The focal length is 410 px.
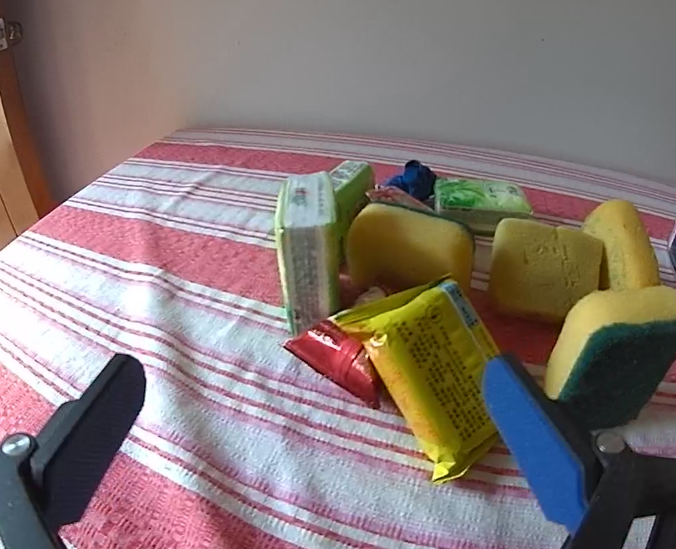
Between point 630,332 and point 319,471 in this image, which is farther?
point 319,471

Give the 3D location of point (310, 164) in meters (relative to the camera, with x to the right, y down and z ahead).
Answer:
(-0.027, -0.108, 0.392)

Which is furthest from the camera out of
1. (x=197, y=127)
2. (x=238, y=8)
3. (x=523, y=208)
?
(x=197, y=127)

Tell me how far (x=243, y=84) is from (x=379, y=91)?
17.7 centimetres

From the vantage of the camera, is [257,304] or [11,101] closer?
[257,304]

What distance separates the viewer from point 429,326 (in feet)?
0.530

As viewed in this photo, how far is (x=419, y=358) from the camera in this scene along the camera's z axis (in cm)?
15.5

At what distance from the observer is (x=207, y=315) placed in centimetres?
22.6

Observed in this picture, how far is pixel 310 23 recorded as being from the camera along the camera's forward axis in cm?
40.1

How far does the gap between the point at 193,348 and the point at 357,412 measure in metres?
0.093

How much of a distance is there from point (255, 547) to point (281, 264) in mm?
121

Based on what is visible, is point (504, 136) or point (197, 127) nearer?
point (504, 136)

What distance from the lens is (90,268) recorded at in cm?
26.1

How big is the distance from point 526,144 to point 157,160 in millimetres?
427

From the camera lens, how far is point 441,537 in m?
0.127

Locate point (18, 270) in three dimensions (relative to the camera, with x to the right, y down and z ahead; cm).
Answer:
(-25.9, 0.3, 25.7)

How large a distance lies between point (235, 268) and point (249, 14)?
0.345m

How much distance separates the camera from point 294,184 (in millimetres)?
201

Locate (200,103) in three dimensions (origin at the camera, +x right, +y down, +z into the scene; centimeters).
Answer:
(-19.0, -23.5, 50.6)

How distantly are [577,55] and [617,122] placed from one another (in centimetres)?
9.0

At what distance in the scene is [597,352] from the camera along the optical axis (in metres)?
0.127

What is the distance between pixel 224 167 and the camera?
39.3 centimetres

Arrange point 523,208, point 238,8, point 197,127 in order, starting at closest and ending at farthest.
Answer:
point 523,208 < point 238,8 < point 197,127
